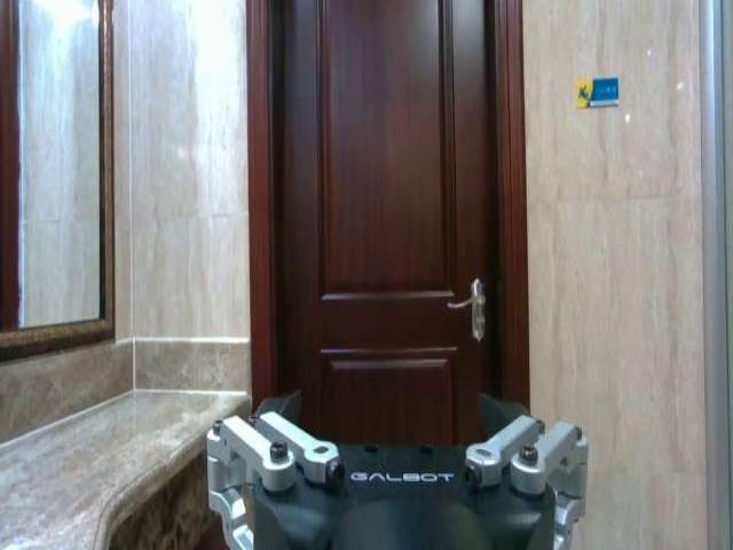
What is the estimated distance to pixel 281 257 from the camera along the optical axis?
3.988 ft

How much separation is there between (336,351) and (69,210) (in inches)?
36.29

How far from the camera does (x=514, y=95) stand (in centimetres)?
111.8

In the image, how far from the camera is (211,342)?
1149 mm

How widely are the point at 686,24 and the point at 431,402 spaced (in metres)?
1.164

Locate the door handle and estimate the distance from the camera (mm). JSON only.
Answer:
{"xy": [478, 312], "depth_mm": 1213}

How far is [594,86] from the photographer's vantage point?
1130mm

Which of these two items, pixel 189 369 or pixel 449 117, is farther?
pixel 449 117

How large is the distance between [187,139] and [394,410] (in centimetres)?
94.2

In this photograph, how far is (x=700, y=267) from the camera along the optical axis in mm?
1108

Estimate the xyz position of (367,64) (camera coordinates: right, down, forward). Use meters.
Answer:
(-0.022, -0.546, 1.263)

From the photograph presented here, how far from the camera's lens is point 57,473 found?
2.172ft

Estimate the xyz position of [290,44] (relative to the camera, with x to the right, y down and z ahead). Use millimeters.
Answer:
(-285, -604, 1272)

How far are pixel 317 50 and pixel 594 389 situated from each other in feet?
3.940

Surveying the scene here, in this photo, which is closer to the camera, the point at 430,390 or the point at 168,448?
the point at 168,448

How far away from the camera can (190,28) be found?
47.21 inches

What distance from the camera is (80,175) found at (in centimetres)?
118.5

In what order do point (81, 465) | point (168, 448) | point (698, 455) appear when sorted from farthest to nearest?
point (698, 455)
point (168, 448)
point (81, 465)
